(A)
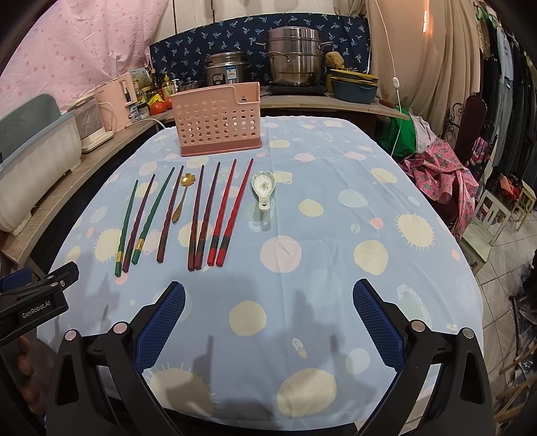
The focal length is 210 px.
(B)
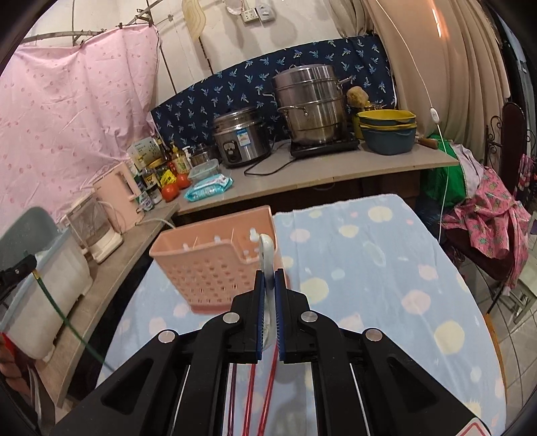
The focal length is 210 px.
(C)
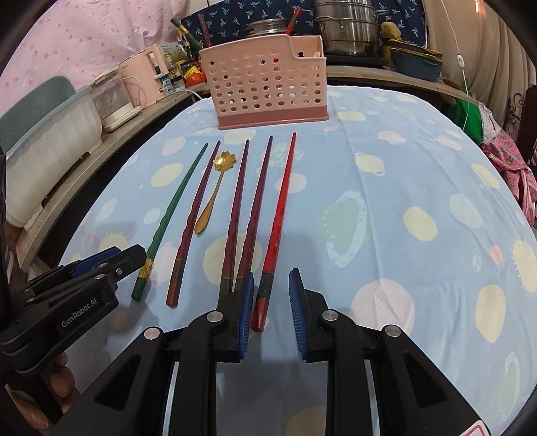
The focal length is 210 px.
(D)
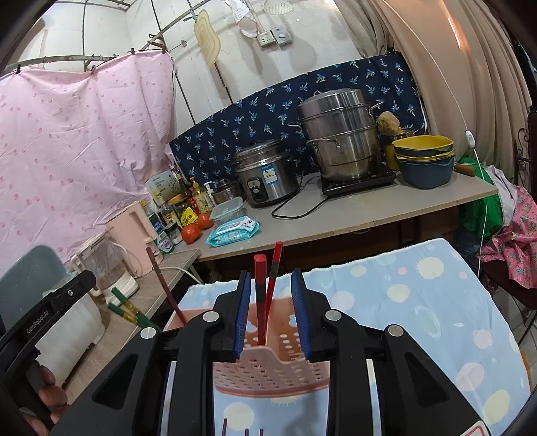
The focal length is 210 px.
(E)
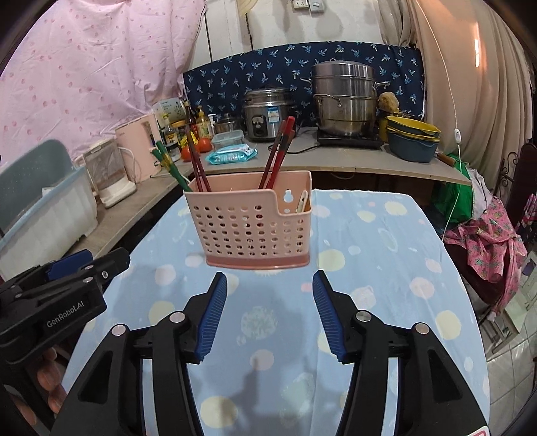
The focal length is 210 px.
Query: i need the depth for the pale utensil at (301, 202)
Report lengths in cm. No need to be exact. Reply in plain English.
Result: Somewhere near 33 centimeters.
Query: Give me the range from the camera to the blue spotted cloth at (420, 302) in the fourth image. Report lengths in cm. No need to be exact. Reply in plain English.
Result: 27 centimeters, roughly.
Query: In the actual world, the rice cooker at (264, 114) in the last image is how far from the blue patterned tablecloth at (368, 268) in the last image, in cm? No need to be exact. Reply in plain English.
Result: Approximately 79 centimeters.
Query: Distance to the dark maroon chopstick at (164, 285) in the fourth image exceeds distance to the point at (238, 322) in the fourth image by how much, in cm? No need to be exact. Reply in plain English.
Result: Roughly 16 centimeters farther from the camera.
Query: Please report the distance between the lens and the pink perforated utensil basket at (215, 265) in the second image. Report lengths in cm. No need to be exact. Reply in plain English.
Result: Roughly 27 centimeters from the viewpoint.
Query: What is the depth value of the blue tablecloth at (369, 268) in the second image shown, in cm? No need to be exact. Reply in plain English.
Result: Maybe 32 centimeters.
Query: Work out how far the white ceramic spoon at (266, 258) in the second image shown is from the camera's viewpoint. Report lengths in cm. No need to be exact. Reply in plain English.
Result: About 11 centimeters.
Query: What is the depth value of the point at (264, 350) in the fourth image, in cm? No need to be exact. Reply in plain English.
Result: Approximately 17 centimeters.
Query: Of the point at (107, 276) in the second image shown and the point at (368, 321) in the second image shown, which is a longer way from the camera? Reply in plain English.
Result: The point at (107, 276) in the second image shown sits farther back.
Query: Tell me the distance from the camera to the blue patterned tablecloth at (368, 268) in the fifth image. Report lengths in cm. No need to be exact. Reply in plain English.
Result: The camera is 32 centimeters from the blue patterned tablecloth at (368, 268) in the fifth image.
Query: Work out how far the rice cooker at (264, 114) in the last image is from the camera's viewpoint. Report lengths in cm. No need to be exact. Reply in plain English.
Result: 83 centimeters, roughly.
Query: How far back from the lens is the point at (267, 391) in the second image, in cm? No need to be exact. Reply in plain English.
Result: Estimated at 20 centimeters.
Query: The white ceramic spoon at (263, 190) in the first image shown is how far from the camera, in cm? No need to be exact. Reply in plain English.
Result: Around 31 centimeters.
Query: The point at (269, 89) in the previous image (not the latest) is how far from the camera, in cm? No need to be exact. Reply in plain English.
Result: 89 centimeters, roughly.
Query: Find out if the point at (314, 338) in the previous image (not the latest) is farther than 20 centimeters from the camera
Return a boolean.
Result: False
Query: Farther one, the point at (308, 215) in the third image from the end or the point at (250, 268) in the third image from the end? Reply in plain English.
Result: The point at (308, 215) in the third image from the end lies farther out.
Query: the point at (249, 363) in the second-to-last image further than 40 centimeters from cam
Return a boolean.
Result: False
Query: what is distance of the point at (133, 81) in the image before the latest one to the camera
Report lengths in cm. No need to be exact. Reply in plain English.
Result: About 76 centimeters from the camera.
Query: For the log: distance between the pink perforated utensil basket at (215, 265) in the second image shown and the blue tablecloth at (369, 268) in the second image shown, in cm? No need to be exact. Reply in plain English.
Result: Roughly 25 centimeters in a straight line.
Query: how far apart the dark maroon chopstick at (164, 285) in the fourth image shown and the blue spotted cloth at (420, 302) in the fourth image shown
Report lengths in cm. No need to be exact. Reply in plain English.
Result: Straight line: 40 centimeters.
